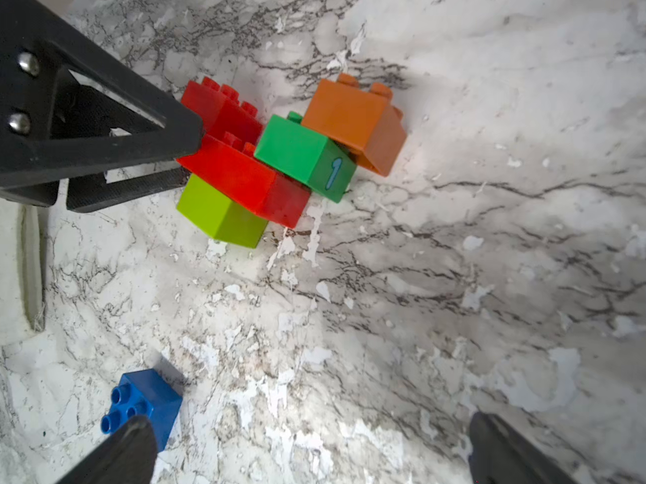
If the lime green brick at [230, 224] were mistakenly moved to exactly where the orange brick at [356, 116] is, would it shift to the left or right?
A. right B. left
A
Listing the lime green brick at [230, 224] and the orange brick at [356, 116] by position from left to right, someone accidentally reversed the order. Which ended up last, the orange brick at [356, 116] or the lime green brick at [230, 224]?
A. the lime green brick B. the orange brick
A
